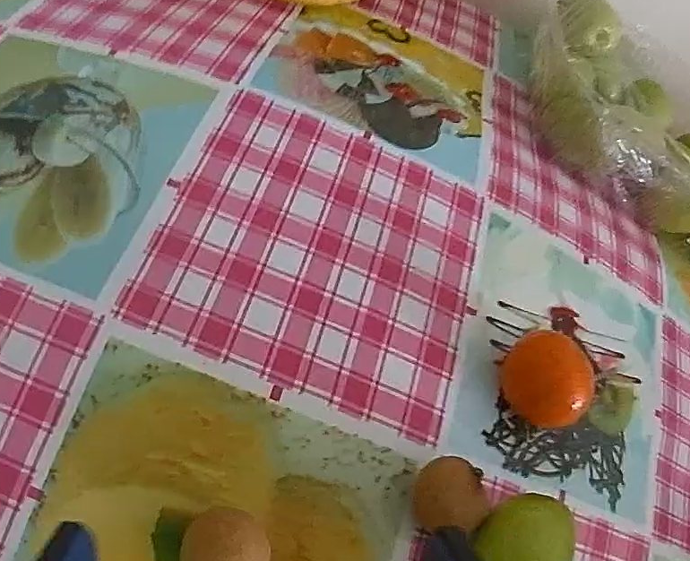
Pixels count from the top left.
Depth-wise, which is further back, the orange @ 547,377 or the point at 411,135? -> the point at 411,135
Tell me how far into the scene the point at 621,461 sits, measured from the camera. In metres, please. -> 0.218 metres
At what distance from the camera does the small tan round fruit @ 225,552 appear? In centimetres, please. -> 13.0 centimetres
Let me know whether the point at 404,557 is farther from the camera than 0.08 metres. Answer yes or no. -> yes
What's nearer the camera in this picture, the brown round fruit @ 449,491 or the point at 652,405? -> the brown round fruit @ 449,491
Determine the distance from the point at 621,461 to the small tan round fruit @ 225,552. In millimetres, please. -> 182 millimetres
